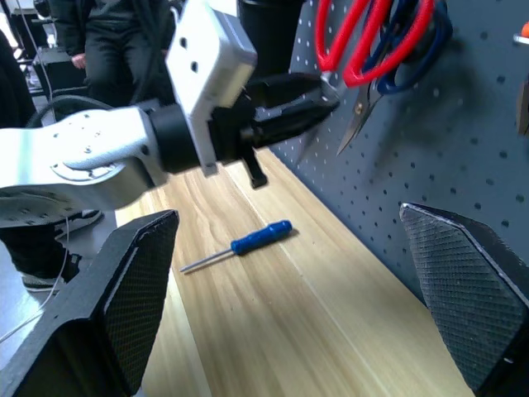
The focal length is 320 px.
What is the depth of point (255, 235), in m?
0.421
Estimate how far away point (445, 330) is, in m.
0.081
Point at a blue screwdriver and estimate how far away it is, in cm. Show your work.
Location: (278, 231)
Opposite edges: (182, 271), (291, 225)
Size in the image = sqrt((291 - 182)^2 + (271 - 225)^2) = 118 px
Actual size: about 15.2 cm
Distance = focal length * actual size / size in the image = 320 * 15.2 / 118 = 41.2 cm
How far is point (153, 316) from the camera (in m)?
0.079
